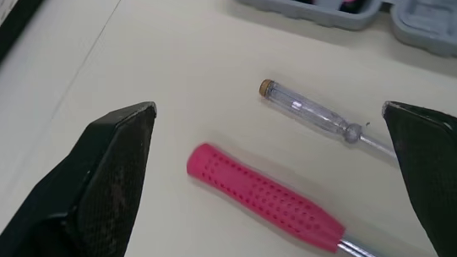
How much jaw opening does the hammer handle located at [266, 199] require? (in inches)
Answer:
0.9 in
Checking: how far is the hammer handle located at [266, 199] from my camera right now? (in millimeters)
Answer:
192 mm
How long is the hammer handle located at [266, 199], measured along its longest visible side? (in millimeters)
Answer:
101 mm
